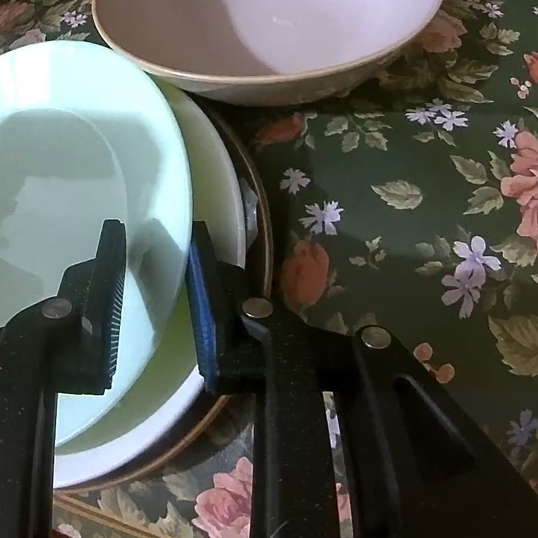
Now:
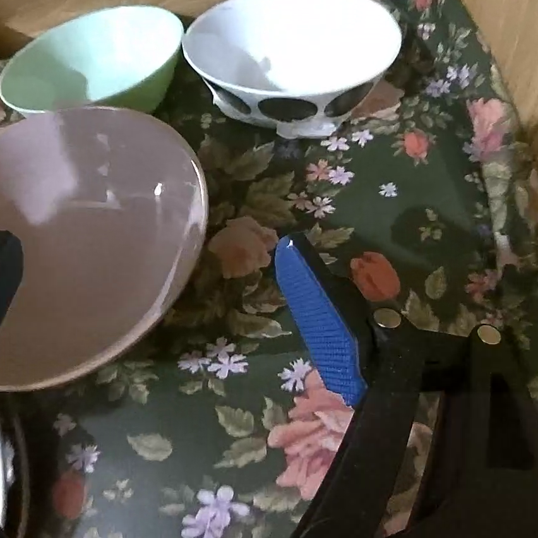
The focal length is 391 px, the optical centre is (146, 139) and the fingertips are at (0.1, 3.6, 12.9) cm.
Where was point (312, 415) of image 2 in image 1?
[529, 172]
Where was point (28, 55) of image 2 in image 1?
out of view
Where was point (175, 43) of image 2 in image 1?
out of view
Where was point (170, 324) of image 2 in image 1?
[387, 85]
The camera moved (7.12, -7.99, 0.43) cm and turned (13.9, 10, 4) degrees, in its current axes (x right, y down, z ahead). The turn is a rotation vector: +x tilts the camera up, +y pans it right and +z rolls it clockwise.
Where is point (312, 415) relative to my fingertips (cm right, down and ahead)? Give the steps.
Match in image 1: (529, 172)
Lens distortion: too large to triangulate
Estimated depth ≈ 11.6 cm
Right of the camera ≈ 6.6 cm
Down from the camera ≈ 11.0 cm
Offset = (right, down, depth) - fingertips = (6.6, 11.0, 11.6) - (0.1, 3.6, 12.9) = (6.5, 7.4, -1.3) cm
If I closed now, would that point be between the fingertips? no
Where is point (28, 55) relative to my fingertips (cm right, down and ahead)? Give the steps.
Match in image 1: out of view, so can't triangulate
Estimated depth ≈ 32.1 cm
Right of the camera ≈ -10.2 cm
Down from the camera ≈ -7.2 cm
Offset = (right, down, depth) - fingertips = (-10.2, -7.2, 32.1) - (0.1, 3.6, 12.9) = (-10.3, -10.8, 19.2) cm
If I closed now, would that point be between the fingertips? no
